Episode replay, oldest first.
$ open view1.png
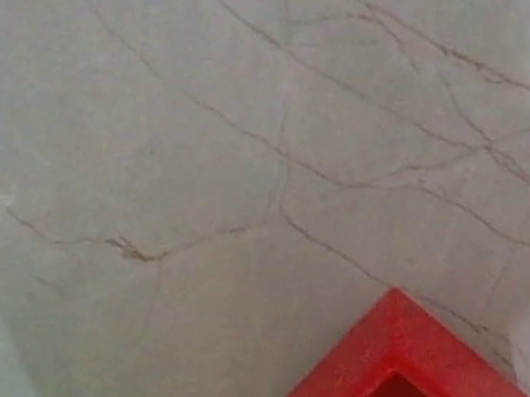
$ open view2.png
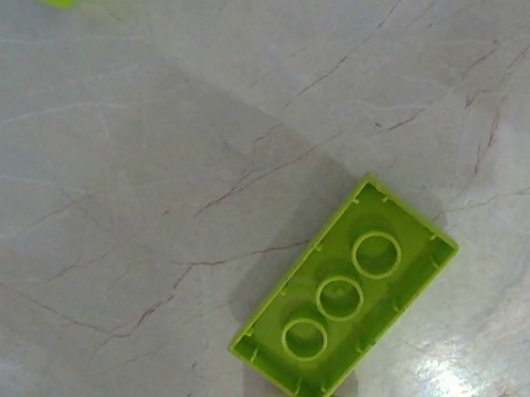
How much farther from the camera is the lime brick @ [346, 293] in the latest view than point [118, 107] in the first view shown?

2.1 inches.

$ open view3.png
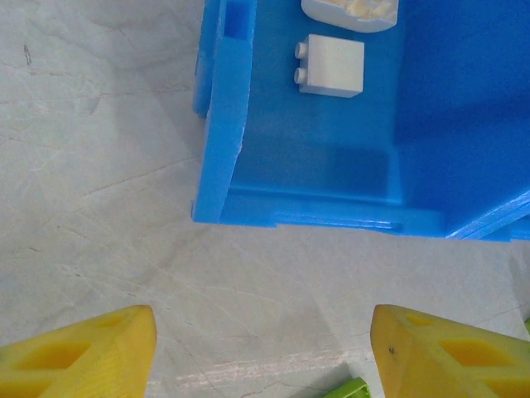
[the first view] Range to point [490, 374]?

~3.5 inches.

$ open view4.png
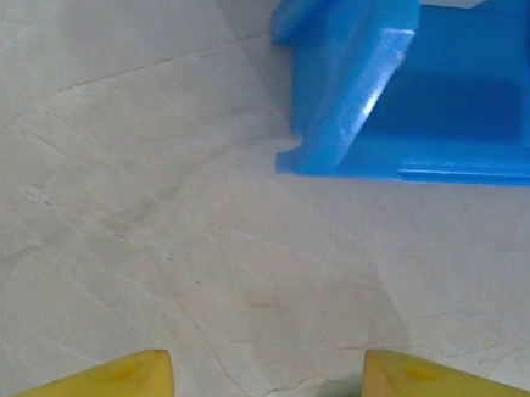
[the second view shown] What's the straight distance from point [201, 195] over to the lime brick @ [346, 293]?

~2.0 inches.

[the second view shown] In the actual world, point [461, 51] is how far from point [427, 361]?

~3.5 inches.

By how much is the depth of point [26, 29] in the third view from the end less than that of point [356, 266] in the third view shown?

3.0 inches.

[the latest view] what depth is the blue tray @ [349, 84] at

~5.4 inches.

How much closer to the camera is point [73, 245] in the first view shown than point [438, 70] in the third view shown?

4.0 inches.

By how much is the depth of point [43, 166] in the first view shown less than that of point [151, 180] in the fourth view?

4.5 inches.

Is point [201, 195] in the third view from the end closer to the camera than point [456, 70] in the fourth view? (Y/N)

Y.

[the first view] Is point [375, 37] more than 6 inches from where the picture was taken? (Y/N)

N.

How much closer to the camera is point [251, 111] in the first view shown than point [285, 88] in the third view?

4.8 inches.

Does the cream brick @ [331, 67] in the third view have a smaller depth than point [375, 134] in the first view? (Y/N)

N.

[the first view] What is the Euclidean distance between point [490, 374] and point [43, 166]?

~2.4 inches.

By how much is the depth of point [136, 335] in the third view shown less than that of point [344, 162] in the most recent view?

3.6 inches.

